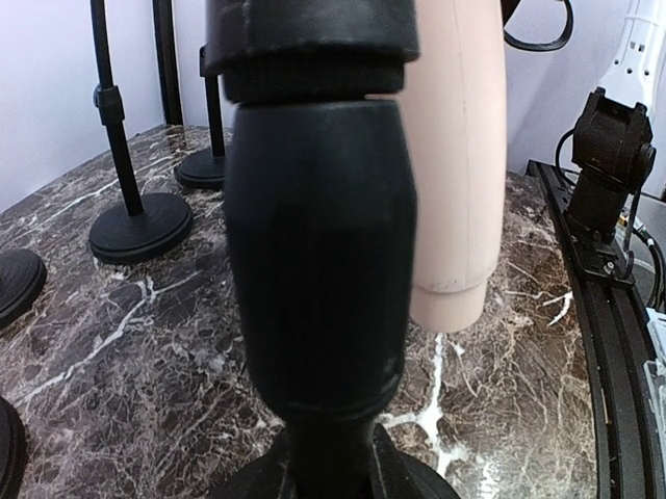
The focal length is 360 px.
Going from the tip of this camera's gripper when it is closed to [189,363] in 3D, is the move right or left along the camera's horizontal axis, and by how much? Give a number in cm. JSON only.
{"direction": "left", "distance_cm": 8.8}

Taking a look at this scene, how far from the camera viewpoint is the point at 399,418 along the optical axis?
0.182 m

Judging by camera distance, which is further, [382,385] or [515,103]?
[515,103]

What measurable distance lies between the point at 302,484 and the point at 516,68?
590 mm

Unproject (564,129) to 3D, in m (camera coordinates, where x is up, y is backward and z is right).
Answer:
(0.198, -0.468, 0.391)

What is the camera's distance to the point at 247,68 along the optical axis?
3.9 cm

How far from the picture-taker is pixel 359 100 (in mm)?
41

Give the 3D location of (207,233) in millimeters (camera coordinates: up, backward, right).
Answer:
(17, -328, -111)

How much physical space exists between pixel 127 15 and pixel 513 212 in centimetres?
74.0

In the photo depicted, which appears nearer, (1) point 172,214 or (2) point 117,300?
(2) point 117,300

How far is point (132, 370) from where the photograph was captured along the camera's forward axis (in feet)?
0.657

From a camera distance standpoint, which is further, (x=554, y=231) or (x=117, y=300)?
(x=554, y=231)

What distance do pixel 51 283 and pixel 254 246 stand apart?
330 millimetres

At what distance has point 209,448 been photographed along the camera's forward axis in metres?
0.164

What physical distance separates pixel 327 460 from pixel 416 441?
133 mm

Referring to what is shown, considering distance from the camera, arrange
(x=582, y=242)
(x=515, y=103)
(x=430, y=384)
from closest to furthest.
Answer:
(x=430, y=384)
(x=582, y=242)
(x=515, y=103)

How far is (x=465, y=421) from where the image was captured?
177mm

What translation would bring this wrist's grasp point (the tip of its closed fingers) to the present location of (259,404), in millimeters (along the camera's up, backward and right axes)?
(-34, -96, -39)

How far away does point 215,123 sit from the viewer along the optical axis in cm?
40.6

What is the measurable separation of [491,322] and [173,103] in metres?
0.745

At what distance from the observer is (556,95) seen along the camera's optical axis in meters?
0.445

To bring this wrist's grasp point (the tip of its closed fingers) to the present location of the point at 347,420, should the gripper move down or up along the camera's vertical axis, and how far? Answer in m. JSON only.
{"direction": "up", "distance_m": 0.026}

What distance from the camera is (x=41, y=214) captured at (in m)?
0.366

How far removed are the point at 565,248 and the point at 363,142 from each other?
0.368m

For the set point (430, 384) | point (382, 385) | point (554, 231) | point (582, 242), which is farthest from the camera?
point (554, 231)

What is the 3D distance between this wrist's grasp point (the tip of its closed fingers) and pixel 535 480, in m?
0.140

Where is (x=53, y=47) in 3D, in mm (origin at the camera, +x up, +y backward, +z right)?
(333, -398, -442)
